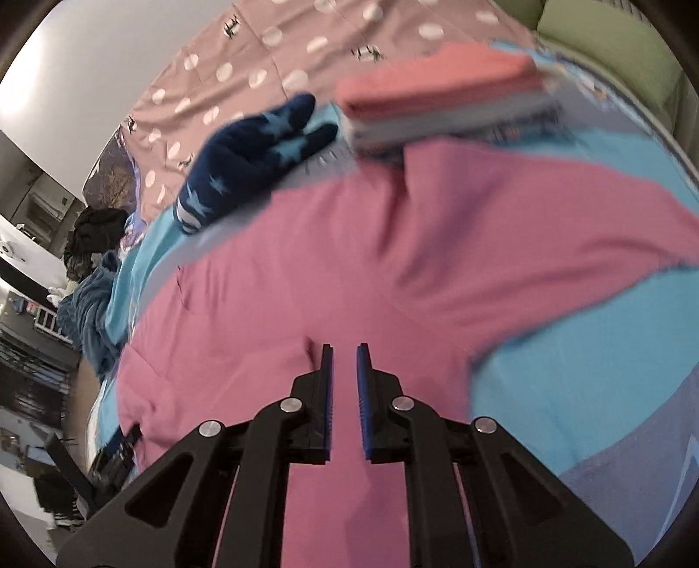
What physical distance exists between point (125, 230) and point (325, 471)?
1.212 meters

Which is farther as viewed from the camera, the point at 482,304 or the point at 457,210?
the point at 457,210

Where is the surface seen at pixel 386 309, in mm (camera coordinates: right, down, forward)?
(24, 15, 162)

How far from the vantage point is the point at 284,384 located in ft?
0.567

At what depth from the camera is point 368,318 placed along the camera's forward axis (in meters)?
0.165

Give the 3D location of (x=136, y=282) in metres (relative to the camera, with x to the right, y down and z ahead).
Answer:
(-0.619, -0.009, 0.616)

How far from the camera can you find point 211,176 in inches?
10.68

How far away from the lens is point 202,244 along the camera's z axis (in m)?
0.334

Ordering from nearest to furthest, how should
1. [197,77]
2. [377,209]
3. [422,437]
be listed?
[422,437] < [377,209] < [197,77]

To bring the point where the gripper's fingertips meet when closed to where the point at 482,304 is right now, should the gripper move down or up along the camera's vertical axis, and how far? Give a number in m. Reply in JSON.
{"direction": "up", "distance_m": 0.025}

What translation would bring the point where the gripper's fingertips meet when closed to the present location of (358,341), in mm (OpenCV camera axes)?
(7, -2, 32)

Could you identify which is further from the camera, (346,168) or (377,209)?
(346,168)

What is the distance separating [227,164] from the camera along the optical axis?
0.266 metres

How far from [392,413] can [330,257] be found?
0.143m

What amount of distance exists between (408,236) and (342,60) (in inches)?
26.08

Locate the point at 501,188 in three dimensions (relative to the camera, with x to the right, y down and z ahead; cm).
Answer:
(11.1, -6.9, 16.0)

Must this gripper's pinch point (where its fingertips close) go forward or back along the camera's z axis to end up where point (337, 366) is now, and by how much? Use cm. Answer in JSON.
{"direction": "forward", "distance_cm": 3.2}

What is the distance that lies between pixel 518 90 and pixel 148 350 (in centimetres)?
51.6

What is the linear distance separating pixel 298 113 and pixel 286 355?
0.325m

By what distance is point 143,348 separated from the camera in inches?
11.85

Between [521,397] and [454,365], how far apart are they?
0.043 m

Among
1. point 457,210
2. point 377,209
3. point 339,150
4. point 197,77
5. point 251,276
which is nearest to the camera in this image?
point 457,210

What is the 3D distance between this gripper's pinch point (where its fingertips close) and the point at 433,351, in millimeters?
47

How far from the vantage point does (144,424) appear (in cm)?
22.2

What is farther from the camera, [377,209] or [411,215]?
[377,209]

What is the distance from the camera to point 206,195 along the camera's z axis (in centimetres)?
30.9

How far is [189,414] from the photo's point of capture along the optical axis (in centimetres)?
20.4
